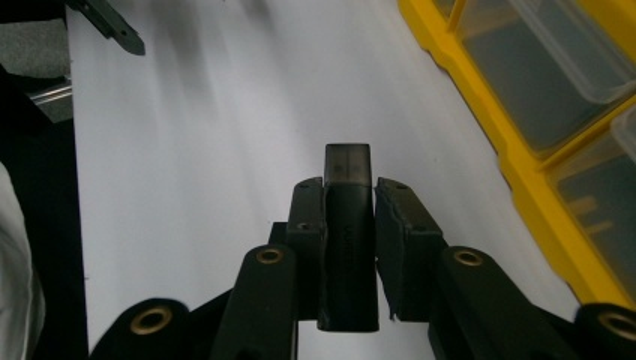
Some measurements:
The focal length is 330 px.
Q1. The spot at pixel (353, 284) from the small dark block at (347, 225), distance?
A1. 16mm

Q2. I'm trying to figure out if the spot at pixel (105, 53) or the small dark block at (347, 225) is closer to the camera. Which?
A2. The small dark block at (347, 225)

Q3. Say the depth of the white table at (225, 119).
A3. 265mm

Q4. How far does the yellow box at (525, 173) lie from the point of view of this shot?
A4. 203mm

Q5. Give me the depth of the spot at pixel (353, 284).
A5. 87mm

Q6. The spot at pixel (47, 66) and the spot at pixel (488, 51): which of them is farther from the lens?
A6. The spot at pixel (47, 66)

